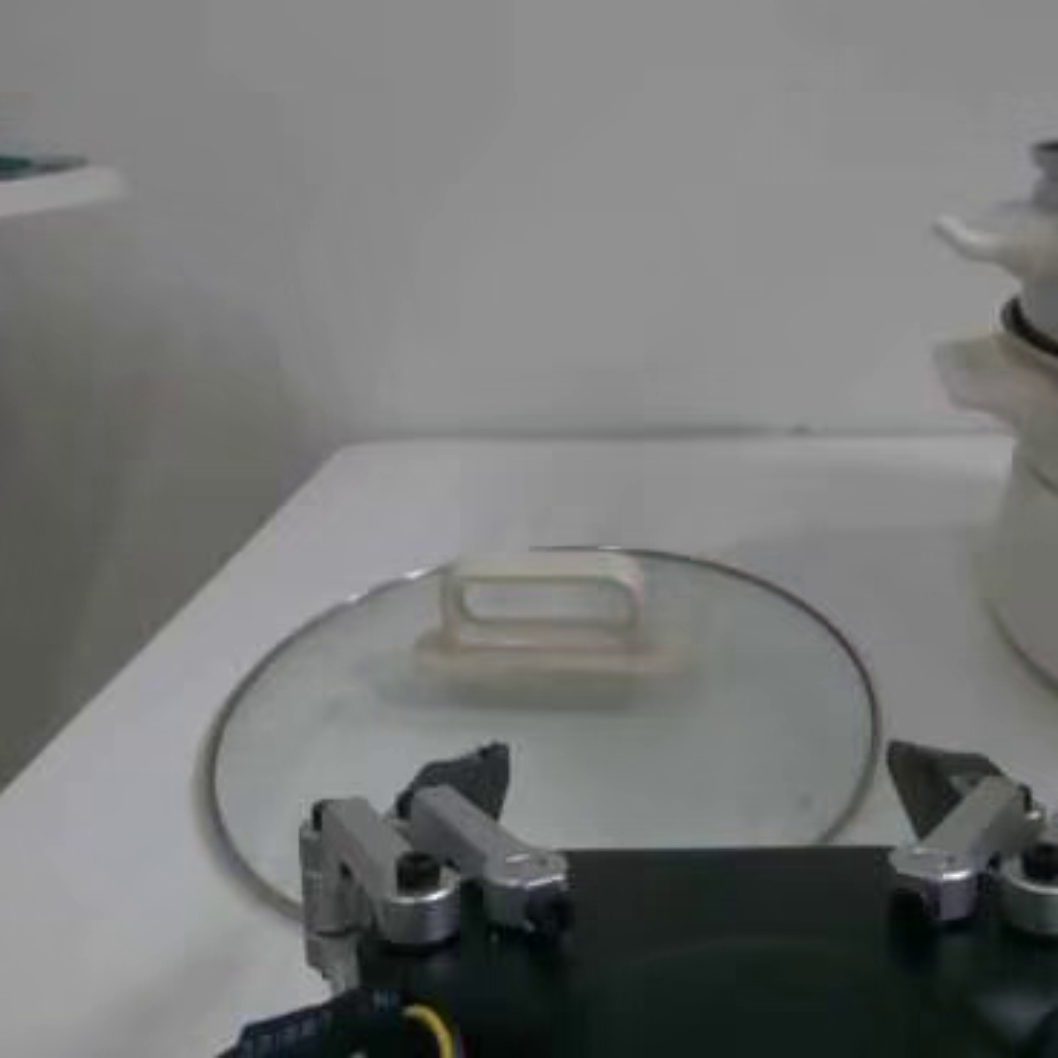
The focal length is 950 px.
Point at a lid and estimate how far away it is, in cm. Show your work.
Location: (674, 691)
Endpoints: (209, 754), (865, 672)
Span in pixels = sqrt((865 - 209)^2 + (754 - 672)^2) = 661 px
True span ≈ 28.5 cm
Distance = focal length * true span / span in pixels = 950 * 28.5 / 661 = 41.0 cm
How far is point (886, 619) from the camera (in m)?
0.478
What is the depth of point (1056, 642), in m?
0.399
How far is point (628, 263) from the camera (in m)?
0.682
